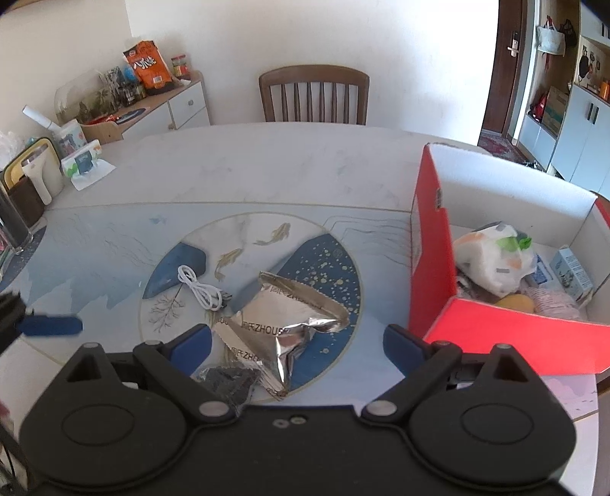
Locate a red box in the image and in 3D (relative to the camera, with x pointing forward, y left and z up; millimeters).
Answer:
(495, 267), at (226, -189, -6)

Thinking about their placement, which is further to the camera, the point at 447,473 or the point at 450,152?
the point at 450,152

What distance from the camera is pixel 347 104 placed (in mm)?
1051

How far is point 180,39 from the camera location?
898 millimetres

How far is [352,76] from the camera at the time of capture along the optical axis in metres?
0.937

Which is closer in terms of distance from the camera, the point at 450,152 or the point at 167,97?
the point at 450,152

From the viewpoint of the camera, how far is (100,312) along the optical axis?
0.283 meters

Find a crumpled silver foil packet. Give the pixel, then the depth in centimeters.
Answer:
[284, 324], 21.9 centimeters

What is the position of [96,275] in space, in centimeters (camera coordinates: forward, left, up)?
(32.5, 28.4, -2.0)

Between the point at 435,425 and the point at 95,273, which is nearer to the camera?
the point at 435,425

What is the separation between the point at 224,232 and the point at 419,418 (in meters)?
0.339

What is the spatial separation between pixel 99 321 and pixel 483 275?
42.2 centimetres

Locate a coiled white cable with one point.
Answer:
(200, 288)

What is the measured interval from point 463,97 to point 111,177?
1324 millimetres

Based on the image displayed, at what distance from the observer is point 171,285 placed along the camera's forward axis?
1.006 ft

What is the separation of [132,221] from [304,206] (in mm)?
274

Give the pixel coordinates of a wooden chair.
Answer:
(314, 93)

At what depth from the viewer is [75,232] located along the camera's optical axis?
39.7 cm

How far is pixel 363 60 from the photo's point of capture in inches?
36.57

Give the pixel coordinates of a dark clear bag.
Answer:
[228, 381]

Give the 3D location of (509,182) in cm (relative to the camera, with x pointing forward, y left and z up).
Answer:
(26.6, -25.6, 9.6)

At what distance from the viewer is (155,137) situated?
0.629 meters
